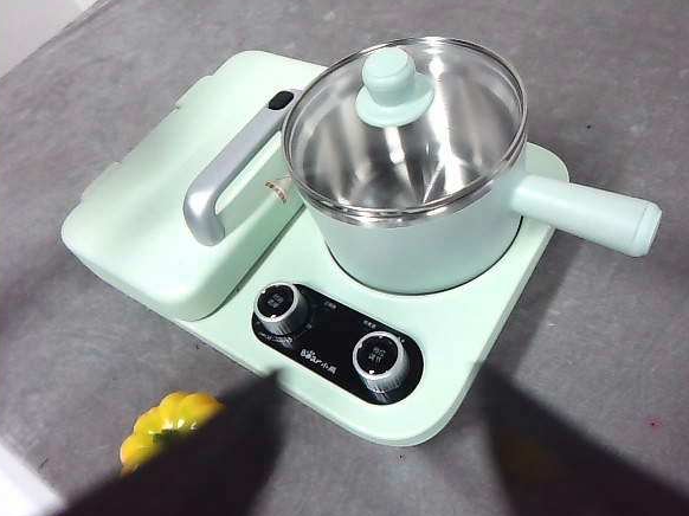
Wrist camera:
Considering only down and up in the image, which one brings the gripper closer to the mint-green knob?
up
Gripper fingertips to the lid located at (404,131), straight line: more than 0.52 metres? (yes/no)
no
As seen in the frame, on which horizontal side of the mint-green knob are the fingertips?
left
